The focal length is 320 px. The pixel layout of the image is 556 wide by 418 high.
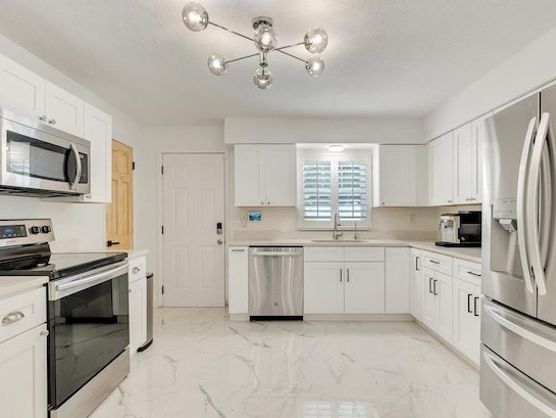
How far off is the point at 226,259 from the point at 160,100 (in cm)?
208

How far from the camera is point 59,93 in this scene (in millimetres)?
2152

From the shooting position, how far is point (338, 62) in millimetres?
2435

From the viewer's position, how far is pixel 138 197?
398 centimetres

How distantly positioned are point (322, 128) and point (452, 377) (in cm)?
284

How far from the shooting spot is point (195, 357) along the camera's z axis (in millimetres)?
2676

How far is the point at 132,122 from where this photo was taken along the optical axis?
12.9ft

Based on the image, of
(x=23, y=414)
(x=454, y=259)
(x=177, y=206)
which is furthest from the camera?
(x=177, y=206)

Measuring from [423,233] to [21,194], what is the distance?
4.15 meters

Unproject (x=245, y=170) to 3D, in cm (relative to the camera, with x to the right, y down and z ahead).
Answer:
(-40, -48, 389)

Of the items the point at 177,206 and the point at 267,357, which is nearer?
the point at 267,357

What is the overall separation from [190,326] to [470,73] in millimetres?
3607

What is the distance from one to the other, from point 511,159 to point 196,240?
3.54m

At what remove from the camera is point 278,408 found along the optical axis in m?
1.96

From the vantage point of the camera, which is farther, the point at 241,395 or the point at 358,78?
the point at 358,78

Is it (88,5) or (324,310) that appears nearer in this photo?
(88,5)

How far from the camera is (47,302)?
1560 mm

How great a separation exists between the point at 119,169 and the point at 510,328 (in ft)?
12.3

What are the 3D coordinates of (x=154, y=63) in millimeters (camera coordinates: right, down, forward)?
(-954, -1120, 2467)

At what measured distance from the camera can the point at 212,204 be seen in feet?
13.9

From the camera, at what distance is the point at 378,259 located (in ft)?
11.8

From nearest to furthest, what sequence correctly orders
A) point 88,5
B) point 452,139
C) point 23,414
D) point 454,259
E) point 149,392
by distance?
point 23,414 → point 88,5 → point 149,392 → point 454,259 → point 452,139

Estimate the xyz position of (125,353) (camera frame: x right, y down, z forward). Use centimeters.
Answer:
(-111, 105, 231)
